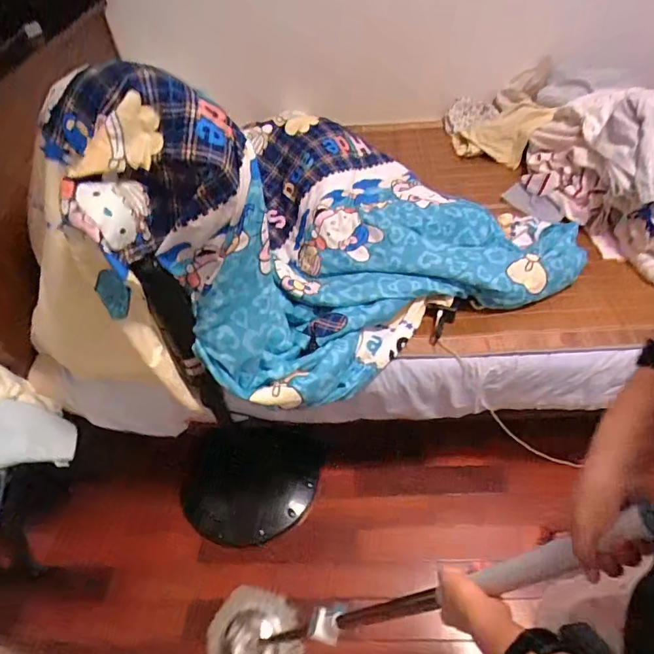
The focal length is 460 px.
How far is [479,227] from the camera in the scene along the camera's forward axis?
130.0 cm

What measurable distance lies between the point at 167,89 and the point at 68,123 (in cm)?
21.5

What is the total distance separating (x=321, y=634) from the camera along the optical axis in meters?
0.81

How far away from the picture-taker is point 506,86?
2064mm

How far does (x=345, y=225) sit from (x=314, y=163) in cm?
23.4

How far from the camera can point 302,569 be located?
1346mm

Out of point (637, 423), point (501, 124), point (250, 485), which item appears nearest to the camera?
point (637, 423)

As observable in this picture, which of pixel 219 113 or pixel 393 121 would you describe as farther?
pixel 393 121

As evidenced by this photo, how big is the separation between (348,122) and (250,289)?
5.421ft

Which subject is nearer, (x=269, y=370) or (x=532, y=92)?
(x=269, y=370)

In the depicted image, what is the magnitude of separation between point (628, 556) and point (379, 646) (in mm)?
991

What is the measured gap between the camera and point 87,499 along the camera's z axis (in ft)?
4.62

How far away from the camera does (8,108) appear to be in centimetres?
120.9

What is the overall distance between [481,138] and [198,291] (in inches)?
55.11

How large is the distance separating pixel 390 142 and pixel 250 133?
861mm

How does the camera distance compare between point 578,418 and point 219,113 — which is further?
point 578,418

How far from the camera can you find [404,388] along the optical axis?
115.2cm

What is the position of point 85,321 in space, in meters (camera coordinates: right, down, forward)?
(-0.550, -0.013, 1.052)

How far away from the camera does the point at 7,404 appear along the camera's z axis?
1.14 meters

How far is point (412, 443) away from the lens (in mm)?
1621

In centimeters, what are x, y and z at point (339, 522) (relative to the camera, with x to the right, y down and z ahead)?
(3.9, 60.1, 141.7)

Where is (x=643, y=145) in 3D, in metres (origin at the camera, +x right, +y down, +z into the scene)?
(0.857, -0.491, 1.251)

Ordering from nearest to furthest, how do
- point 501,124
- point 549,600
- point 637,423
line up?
point 637,423
point 549,600
point 501,124
